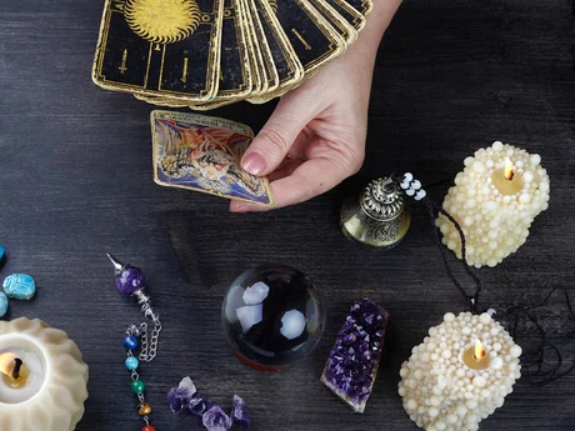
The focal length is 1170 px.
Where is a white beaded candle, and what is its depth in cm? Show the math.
Pixel: (459, 374)
Edges: (416, 424), (501, 326)
Size in pixels = √((501 − 416)² + (424 − 326)²) = 130 px
Actual size ≈ 8.2 cm
Distance = focal length × actual size ÷ size in pixels = 1170 × 8.2 ÷ 130 = 73.8 cm
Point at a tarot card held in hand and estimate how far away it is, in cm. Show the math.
Pixel: (205, 156)
Edges: (151, 126), (271, 194)
Size in pixels = √((271 − 151)² + (194 − 126)²) = 138 px
Actual size ≈ 9.4 cm
Distance = focal length × actual size ÷ size in pixels = 1170 × 9.4 ÷ 138 = 79.7 cm
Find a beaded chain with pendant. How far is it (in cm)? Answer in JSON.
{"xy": [146, 351], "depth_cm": 78.3}
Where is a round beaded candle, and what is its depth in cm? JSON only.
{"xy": [19, 387], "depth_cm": 71.3}
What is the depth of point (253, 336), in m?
0.74
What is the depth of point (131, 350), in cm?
78.0
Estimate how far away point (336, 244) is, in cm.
81.2
